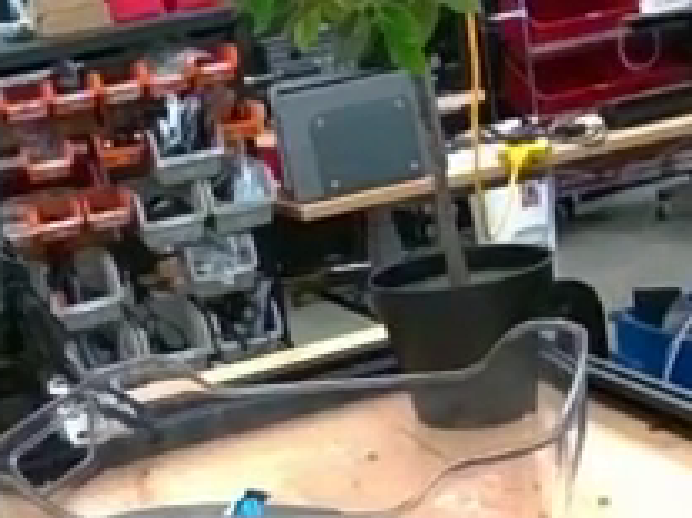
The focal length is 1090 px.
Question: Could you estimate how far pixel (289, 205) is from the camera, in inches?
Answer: 95.4 in

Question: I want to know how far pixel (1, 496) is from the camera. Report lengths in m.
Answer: 0.678 m

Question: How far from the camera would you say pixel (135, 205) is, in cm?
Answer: 239.4 cm

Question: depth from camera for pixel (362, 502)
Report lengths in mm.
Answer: 637 mm

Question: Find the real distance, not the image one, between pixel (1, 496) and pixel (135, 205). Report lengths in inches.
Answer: 69.1 in

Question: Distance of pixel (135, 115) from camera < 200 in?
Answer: yes

